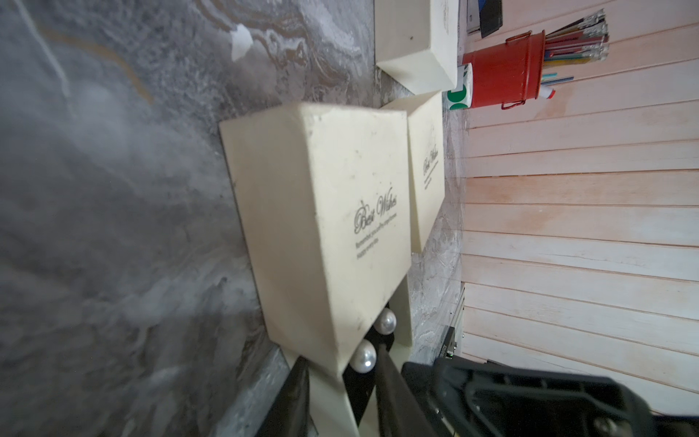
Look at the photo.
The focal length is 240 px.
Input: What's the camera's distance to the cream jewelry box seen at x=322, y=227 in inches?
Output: 2.7
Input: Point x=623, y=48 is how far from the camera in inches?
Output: 18.8
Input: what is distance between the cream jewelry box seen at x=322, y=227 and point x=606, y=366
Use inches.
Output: 34.2
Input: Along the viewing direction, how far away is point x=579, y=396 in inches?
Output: 3.9
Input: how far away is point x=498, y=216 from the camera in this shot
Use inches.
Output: 24.7
